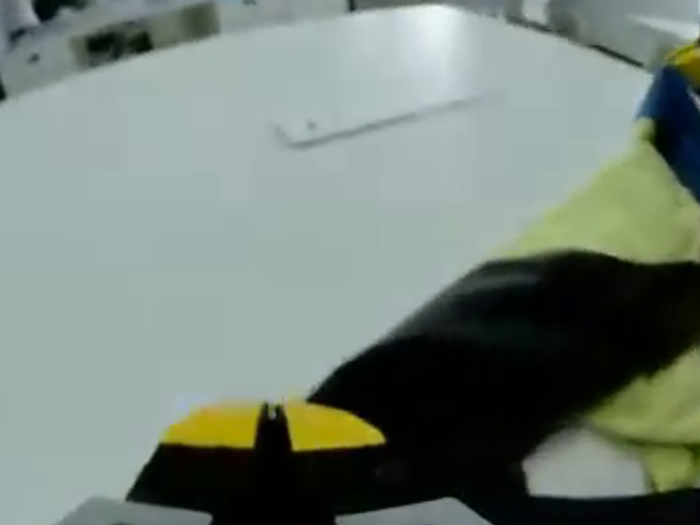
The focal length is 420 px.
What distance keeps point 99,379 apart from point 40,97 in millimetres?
678

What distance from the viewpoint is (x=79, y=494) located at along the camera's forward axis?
12.3cm

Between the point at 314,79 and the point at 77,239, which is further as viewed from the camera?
the point at 314,79

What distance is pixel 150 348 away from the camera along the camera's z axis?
184mm

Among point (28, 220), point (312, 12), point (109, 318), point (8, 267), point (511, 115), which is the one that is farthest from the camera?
point (312, 12)

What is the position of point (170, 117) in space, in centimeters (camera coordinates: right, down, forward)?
(-19.4, -15.9, 41.1)

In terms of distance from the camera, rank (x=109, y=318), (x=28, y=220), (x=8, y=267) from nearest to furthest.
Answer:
(x=109, y=318)
(x=8, y=267)
(x=28, y=220)

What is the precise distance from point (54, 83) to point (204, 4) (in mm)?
1599

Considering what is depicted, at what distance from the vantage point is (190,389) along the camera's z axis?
0.169 m

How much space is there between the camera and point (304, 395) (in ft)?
0.555

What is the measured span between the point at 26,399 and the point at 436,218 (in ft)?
0.837

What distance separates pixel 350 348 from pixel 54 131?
0.477m

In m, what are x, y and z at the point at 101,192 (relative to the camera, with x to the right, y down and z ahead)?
(-0.201, -0.055, 0.296)

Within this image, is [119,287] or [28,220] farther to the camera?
[28,220]

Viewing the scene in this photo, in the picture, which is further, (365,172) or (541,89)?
(541,89)

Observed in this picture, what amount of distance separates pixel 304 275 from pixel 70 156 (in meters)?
0.311

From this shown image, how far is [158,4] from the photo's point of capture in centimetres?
167.4

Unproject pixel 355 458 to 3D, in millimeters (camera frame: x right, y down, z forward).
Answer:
(3, 43, 85)

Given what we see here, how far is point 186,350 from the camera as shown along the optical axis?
185mm

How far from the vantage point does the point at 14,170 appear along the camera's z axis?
1.105ft

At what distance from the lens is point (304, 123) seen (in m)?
0.375

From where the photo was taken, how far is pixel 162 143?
36.0 cm

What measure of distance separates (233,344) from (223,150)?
0.683 ft
